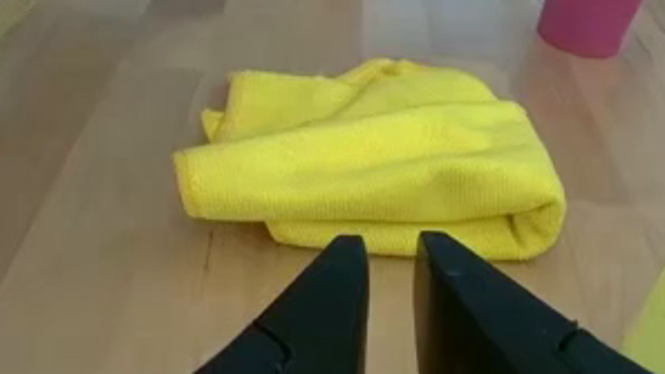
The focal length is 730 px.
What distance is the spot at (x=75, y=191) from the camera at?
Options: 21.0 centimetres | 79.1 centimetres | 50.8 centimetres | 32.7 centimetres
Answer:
32.7 centimetres
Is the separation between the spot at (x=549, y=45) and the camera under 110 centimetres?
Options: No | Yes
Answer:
Yes
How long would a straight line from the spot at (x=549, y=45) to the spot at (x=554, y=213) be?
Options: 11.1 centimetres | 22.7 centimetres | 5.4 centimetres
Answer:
22.7 centimetres
